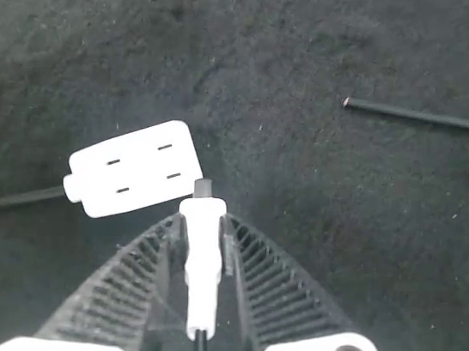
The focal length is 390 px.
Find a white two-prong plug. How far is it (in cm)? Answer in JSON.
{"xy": [202, 275], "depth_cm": 11.9}
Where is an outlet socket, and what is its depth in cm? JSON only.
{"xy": [130, 180], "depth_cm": 16.1}
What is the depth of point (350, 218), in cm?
17.5
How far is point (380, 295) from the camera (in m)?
0.173
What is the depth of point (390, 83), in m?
0.180
